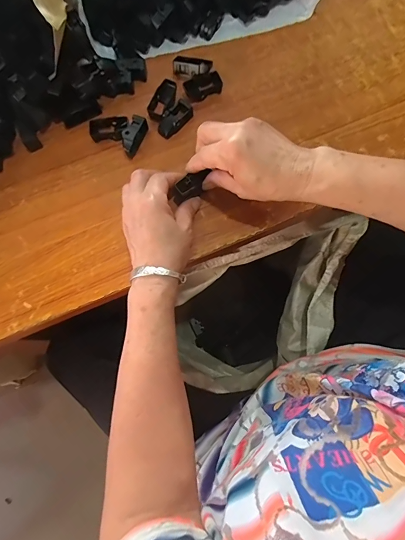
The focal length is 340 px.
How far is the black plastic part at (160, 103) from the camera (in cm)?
43.6
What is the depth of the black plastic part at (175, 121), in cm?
43.4
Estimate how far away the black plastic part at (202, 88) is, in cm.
44.1
